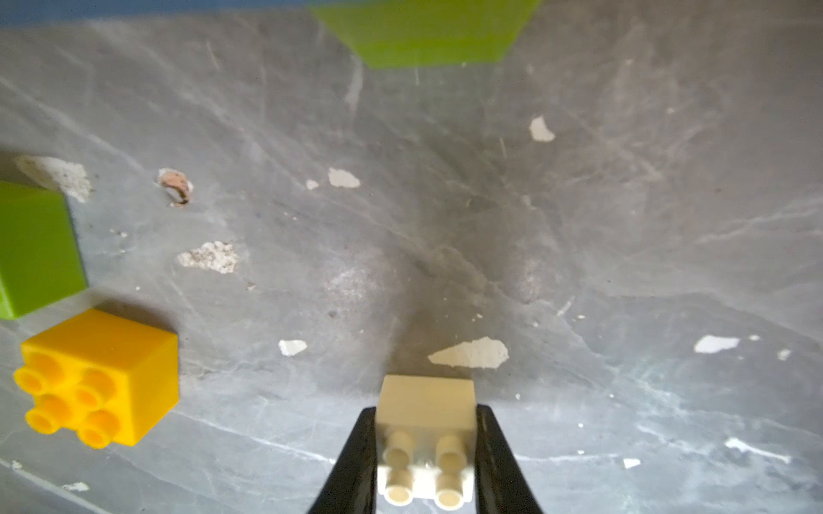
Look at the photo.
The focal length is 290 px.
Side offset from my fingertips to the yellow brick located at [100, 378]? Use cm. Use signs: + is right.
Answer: -9.9
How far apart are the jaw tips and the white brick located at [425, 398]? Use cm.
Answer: 0.9
